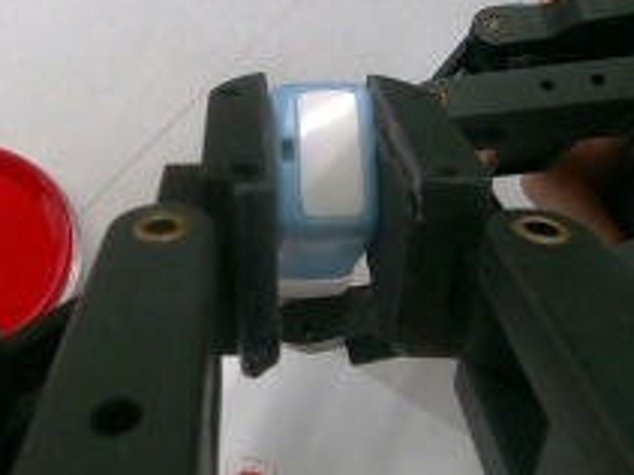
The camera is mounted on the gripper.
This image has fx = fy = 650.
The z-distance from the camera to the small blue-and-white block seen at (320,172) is 101 millimetres.
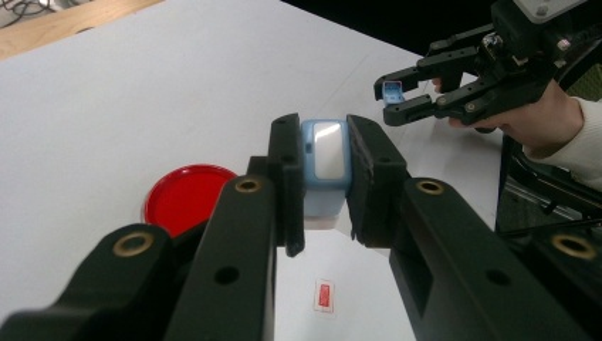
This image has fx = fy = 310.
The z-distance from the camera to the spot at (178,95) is 318 millimetres.
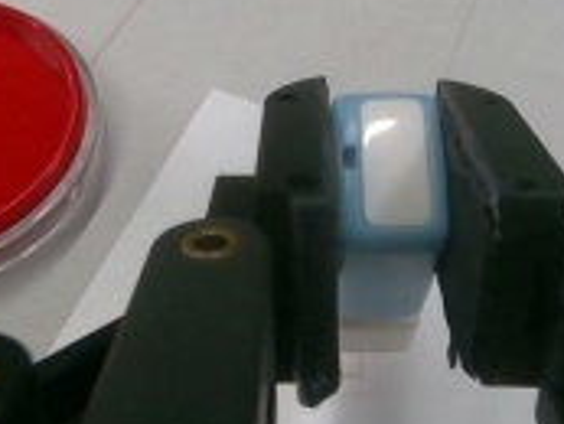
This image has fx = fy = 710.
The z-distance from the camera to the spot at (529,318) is 87 millimetres.
